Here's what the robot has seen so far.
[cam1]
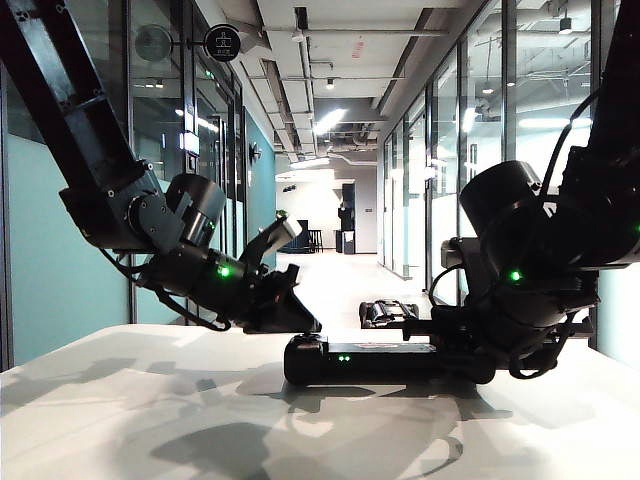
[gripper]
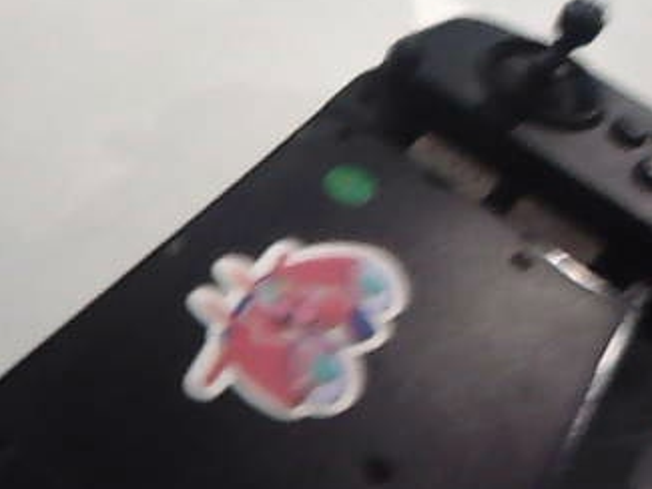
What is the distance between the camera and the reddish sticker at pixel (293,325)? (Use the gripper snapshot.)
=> Approximately 161 mm.
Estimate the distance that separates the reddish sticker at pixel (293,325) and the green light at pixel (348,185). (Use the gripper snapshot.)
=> Around 39 mm, point to point.
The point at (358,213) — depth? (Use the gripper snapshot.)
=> That's 184 mm.
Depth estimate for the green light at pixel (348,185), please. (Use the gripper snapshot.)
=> Somewhere near 188 mm.
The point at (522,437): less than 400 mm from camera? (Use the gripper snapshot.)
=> Yes
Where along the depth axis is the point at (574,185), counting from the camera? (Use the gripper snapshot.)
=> The camera is 204 mm from the point at (574,185).
